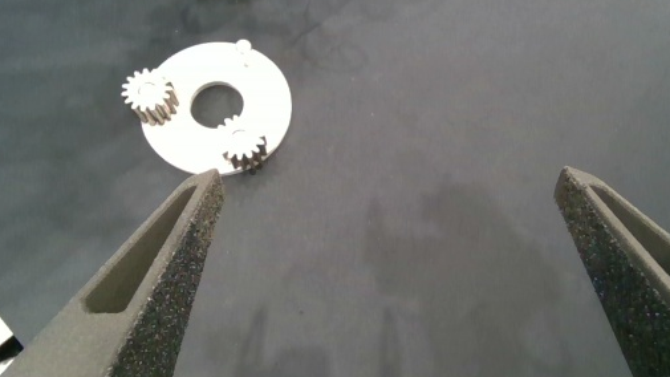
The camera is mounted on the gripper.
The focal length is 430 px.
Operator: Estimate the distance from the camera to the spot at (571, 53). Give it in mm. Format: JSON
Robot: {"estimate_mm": 455}
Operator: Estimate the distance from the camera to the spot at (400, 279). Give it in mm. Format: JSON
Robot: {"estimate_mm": 370}
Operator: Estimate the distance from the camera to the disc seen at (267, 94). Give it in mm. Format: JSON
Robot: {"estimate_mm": 414}
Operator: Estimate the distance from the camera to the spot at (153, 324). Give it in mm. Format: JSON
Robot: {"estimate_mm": 82}
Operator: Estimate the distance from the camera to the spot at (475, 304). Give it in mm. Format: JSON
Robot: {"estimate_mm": 366}
